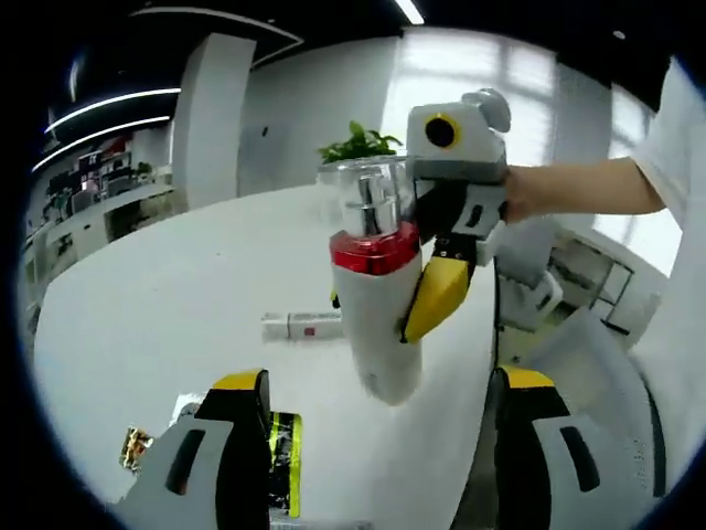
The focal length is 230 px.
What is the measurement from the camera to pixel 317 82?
1988mm

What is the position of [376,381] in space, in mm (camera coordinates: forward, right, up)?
(126, 1, -64)

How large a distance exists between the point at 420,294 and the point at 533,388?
0.238ft

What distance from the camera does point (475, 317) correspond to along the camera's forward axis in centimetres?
40.6

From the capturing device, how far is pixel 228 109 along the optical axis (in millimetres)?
1725

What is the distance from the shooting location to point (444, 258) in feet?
0.40

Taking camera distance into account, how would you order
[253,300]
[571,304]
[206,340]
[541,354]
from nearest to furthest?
[541,354], [206,340], [253,300], [571,304]

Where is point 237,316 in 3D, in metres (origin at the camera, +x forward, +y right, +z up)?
(0.320, -0.220, -0.070)

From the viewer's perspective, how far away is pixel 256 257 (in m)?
0.49

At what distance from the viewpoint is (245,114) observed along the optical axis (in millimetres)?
2404

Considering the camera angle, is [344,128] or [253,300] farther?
[344,128]

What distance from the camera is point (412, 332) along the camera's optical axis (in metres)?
0.11

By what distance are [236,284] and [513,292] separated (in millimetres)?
1456

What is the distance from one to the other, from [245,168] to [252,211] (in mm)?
2675

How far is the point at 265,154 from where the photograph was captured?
255.7 centimetres

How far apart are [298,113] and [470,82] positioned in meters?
1.95

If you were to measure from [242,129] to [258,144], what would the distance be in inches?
18.83

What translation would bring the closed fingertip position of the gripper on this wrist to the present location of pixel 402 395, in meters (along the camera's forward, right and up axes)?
(0.010, 0.019, -0.029)

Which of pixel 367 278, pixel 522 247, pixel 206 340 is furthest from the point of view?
pixel 522 247

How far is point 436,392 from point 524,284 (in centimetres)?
141.1

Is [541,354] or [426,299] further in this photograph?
[541,354]

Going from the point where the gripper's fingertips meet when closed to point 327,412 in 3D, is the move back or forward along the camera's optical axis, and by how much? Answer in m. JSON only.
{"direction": "forward", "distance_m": 0.094}

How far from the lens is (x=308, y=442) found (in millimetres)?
182

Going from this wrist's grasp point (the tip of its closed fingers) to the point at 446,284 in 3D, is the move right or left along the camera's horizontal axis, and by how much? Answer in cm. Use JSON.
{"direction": "right", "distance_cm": 3.8}

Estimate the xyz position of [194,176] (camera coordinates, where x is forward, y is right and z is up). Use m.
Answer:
(1.773, -1.937, 1.025)

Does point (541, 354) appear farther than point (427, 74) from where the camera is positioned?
No

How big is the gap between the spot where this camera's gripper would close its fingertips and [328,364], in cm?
17.7
